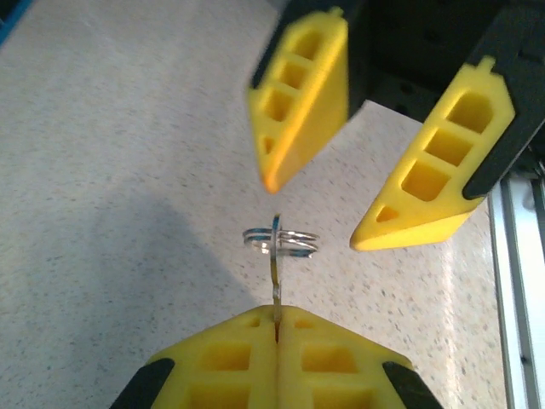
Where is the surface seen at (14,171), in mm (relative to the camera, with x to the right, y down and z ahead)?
(-326, -41, 415)

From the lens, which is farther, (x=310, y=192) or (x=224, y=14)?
(x=224, y=14)

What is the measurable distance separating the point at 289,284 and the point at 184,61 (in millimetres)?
344

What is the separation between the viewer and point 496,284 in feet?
0.971

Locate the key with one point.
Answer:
(276, 273)

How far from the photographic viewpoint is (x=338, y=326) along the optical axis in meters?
0.077

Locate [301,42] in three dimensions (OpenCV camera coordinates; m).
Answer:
(0.010, -0.058, 0.118)

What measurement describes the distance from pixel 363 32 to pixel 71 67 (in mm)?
512

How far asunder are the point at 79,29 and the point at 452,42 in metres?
0.596

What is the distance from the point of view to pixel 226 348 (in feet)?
0.232

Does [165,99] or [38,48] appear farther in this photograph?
[38,48]

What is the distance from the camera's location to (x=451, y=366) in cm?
27.2

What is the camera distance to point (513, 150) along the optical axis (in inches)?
3.51

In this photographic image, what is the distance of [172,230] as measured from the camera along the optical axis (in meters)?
0.356

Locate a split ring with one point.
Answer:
(280, 241)

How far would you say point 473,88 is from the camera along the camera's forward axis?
0.094 metres

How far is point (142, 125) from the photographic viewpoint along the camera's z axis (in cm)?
42.3

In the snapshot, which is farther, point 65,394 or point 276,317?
point 65,394

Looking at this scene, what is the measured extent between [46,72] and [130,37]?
13.4 centimetres
